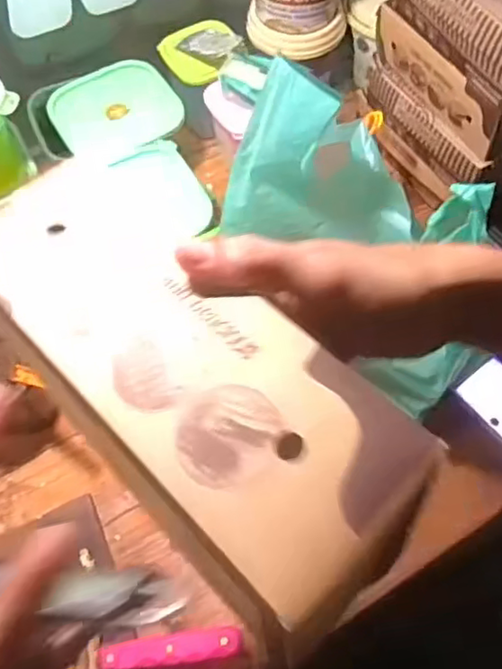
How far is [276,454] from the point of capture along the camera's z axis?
0.625ft

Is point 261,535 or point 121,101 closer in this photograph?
point 261,535

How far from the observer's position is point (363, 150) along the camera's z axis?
18.92 inches

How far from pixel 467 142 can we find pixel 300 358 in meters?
0.520

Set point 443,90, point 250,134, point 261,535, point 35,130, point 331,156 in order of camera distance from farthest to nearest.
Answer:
point 35,130 > point 443,90 > point 331,156 > point 250,134 > point 261,535

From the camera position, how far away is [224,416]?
0.650 ft

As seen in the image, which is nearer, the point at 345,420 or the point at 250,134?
the point at 345,420

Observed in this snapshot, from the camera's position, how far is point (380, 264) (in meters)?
0.237

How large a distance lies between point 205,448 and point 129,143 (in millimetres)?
623

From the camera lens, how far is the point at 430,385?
52.9 cm

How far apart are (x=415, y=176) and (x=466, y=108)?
0.150 metres

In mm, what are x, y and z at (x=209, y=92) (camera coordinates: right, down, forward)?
(-51, -299, 730)

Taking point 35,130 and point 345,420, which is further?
point 35,130

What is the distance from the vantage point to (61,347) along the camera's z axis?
21.9cm

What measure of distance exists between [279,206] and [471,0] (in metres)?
0.268

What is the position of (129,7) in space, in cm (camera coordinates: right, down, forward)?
(-15.6, -41.9, 75.2)

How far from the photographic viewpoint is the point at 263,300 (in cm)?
22.7

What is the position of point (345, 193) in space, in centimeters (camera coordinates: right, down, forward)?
(7.6, -11.3, 47.8)

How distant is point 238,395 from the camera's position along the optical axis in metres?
0.202

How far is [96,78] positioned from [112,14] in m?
0.082

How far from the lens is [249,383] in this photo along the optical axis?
0.204 m

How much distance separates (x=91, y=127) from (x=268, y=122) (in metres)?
0.398

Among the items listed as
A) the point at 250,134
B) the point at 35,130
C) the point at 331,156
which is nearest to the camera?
the point at 250,134
